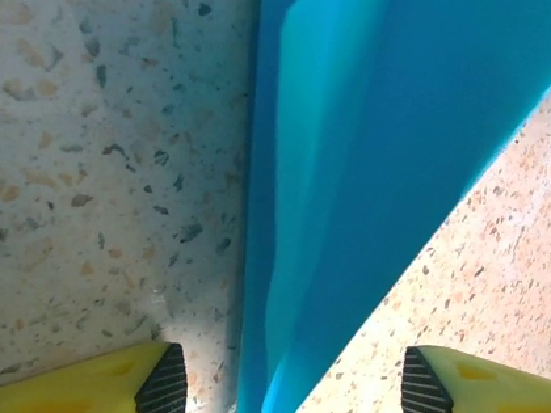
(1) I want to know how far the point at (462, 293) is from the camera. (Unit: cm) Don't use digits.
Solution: Seventeen centimetres
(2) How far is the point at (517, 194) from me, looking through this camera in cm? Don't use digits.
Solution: Seventeen centimetres
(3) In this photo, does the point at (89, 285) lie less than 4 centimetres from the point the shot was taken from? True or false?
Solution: False
